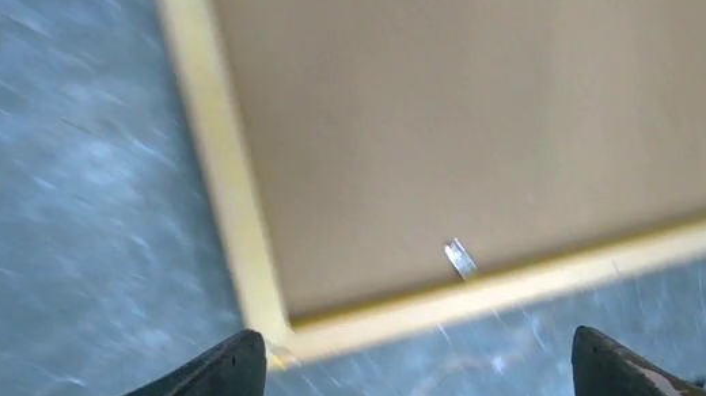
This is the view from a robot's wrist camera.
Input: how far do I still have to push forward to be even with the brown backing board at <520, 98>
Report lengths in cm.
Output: 13.5
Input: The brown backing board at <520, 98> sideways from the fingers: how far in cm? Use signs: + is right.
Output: 4.4
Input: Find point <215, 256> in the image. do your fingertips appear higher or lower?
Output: lower
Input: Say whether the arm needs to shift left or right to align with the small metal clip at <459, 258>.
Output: right
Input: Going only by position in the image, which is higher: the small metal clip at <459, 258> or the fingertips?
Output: the small metal clip at <459, 258>
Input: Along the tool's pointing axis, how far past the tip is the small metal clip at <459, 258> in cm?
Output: 9.4
